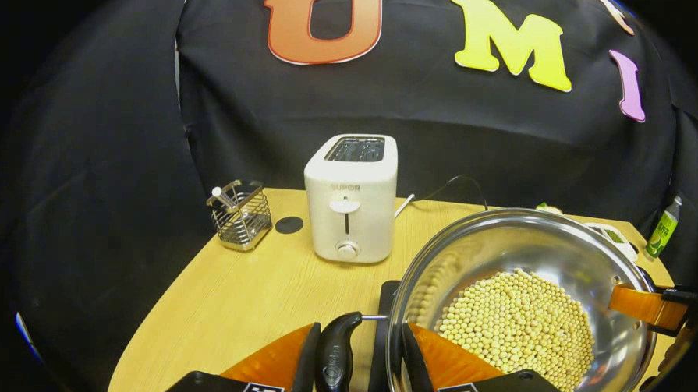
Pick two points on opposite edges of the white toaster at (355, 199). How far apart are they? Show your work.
True size: about 11.3 cm
Edge pixels: (307, 199), (396, 199)
Apparent size = 396 - 307 = 89 px
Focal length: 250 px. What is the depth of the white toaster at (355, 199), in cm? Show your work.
Distance = focal length * true size / apparent size = 250 * 11.3 / 89 = 31.7 cm
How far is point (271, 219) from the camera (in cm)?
46.0
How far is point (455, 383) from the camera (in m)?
0.071
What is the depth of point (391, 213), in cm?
33.0
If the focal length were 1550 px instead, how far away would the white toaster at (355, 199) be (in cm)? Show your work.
Distance = focal length * true size / apparent size = 1550 * 11.3 / 89 = 196.8 cm
